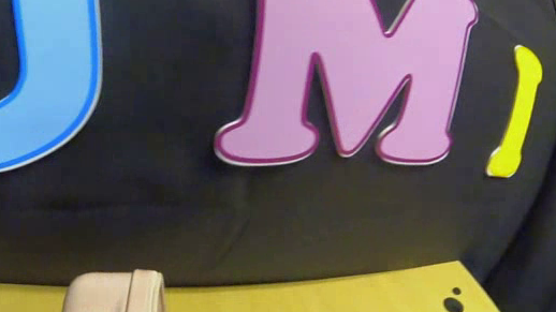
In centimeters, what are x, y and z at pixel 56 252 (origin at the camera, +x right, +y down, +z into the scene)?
(-29.3, 14.4, 37.2)

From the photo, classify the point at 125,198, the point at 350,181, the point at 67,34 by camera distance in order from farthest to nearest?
the point at 350,181, the point at 125,198, the point at 67,34

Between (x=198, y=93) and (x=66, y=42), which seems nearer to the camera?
(x=66, y=42)

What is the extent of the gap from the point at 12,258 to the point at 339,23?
546mm

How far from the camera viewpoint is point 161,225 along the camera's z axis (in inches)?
15.76

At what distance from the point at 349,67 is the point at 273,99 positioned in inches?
3.96

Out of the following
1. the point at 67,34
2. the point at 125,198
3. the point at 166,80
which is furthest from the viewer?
the point at 125,198

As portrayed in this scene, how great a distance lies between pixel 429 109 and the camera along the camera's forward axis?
1.491ft

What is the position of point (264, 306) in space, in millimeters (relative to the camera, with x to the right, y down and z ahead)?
(-9, 294, 555)

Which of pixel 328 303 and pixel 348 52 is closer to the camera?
pixel 348 52

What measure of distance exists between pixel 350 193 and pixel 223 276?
252mm

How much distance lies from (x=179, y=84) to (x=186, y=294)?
0.42 m

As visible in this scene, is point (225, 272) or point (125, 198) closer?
point (125, 198)

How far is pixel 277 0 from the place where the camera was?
0.30 meters

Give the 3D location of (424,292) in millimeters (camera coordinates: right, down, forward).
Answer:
(360, 309, 683)

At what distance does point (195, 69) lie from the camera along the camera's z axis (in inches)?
11.94

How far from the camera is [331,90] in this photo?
0.37m

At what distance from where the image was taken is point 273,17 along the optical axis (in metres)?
0.31

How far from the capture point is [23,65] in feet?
0.74

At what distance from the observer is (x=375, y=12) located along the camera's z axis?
1.165 feet

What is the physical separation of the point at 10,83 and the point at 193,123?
7.03 inches

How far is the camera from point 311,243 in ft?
1.74

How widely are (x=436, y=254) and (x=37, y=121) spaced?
0.80m
